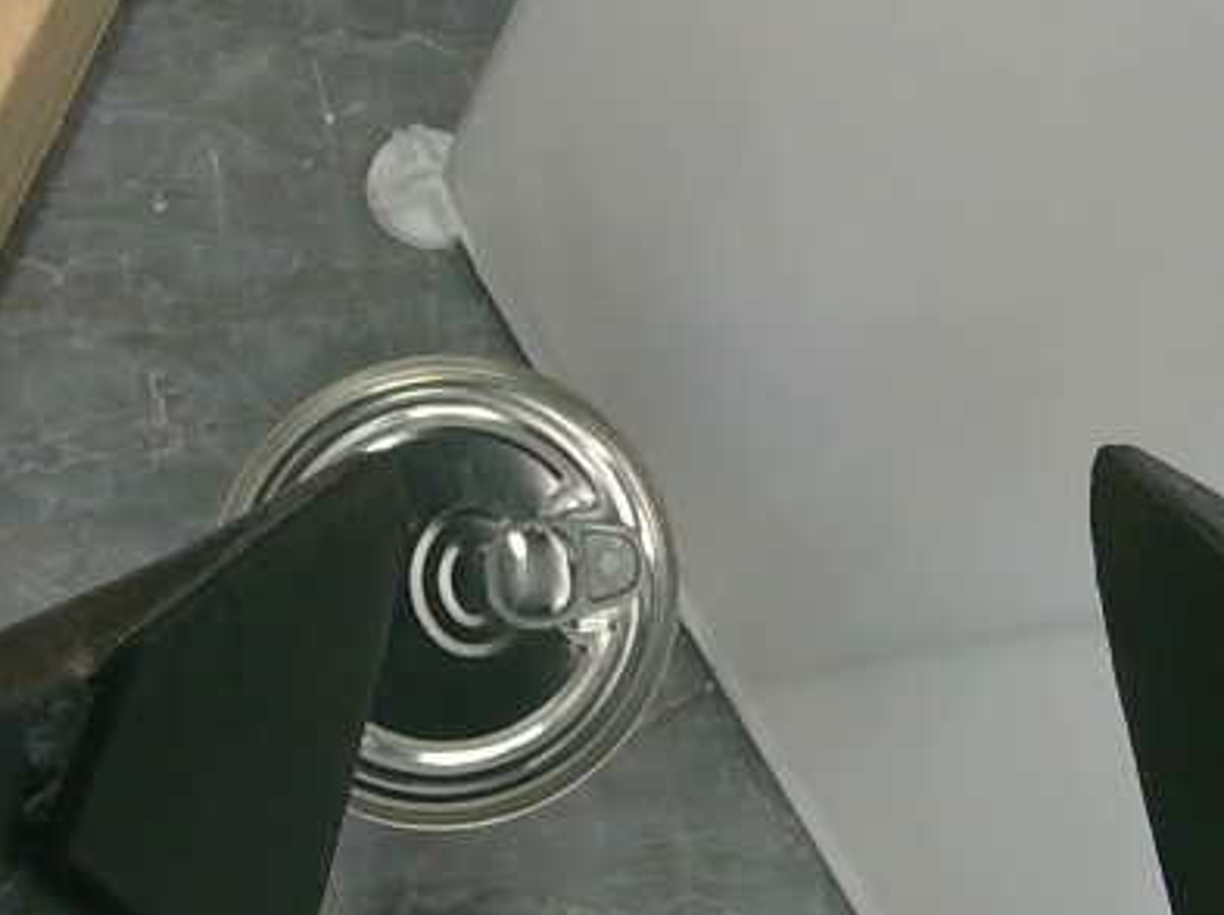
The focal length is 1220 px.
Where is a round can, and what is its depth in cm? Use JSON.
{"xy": [537, 595], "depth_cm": 23.0}
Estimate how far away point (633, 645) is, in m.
0.23
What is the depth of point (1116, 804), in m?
0.23
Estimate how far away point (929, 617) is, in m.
0.25
